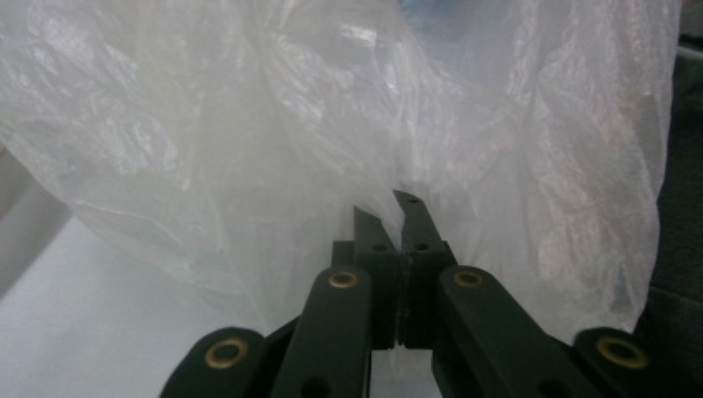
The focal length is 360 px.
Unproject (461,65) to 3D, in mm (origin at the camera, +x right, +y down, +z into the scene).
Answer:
(51, -61, 164)

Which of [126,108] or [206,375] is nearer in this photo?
[206,375]

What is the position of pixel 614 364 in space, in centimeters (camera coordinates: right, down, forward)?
(3.9, 2.4, 5.2)

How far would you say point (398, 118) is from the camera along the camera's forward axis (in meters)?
0.134

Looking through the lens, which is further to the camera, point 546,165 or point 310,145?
point 546,165

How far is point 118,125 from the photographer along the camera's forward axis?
0.119m

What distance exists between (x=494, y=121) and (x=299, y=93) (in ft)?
0.273

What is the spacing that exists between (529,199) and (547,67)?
0.206 feet

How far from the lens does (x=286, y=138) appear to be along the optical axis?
0.118 meters

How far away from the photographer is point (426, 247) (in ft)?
0.260

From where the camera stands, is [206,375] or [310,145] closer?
[206,375]

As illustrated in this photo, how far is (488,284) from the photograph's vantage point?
6.9cm

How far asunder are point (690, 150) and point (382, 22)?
0.198 metres

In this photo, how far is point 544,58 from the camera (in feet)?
0.518

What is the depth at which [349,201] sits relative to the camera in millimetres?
105

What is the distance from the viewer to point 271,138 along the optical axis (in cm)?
11.9

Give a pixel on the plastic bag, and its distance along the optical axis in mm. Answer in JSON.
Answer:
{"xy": [249, 150], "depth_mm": 119}

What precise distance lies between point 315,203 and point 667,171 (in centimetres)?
21.5
